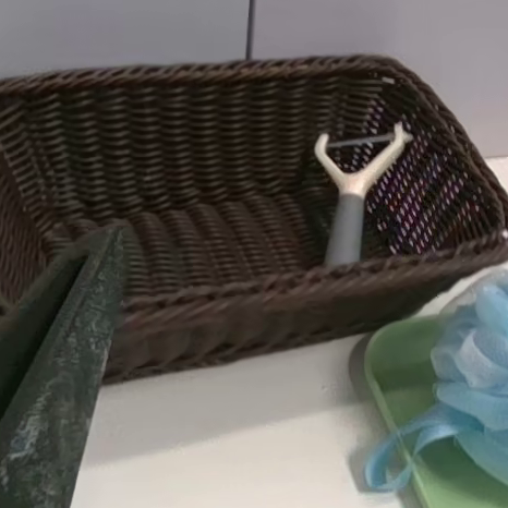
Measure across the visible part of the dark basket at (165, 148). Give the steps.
Real size: about 18.8 cm
Edges: (218, 65), (247, 356)
Size in the image = sqrt((247 - 218)^2 + (356 - 65)^2) = 292 px
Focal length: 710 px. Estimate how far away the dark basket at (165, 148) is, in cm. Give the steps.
Distance from the camera = focal length * real size / size in the image = 710 * 18.8 / 292 = 45.7 cm
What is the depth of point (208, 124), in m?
0.470
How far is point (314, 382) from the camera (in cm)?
42.6
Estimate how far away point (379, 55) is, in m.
0.498
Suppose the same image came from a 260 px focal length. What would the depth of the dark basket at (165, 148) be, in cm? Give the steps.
Distance from the camera = focal length * real size / size in the image = 260 * 18.8 / 292 = 16.7 cm
